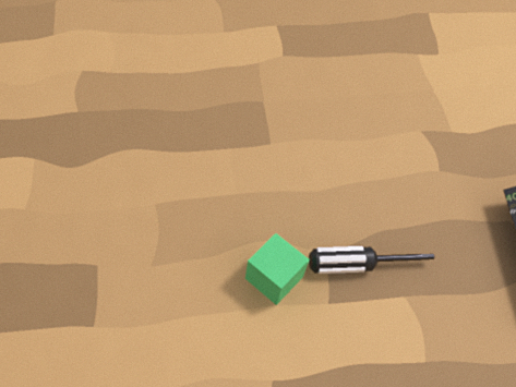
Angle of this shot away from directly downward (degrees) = 34
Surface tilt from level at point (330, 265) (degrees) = 52
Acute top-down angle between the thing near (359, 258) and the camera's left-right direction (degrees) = 5
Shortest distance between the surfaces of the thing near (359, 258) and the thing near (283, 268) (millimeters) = 6
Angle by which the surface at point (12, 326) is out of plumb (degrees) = 90
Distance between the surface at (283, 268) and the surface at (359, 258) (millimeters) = 62
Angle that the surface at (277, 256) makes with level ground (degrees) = 0
